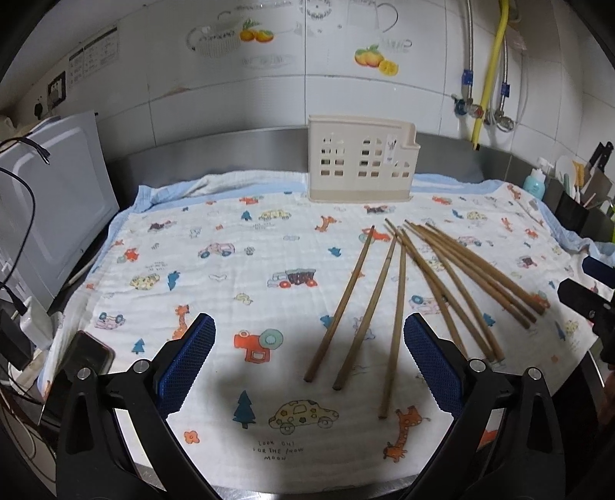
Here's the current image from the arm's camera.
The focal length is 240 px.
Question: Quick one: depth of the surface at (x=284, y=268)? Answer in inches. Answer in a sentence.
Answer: The camera sees the surface at (x=284, y=268) at a depth of 10.8 in.

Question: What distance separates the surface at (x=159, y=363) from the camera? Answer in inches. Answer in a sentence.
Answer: The distance from the camera to the surface at (x=159, y=363) is 2.6 in.

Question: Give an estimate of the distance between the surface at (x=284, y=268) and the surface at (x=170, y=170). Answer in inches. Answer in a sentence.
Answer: The real-world distance between the surface at (x=284, y=268) and the surface at (x=170, y=170) is approximately 14.1 in.

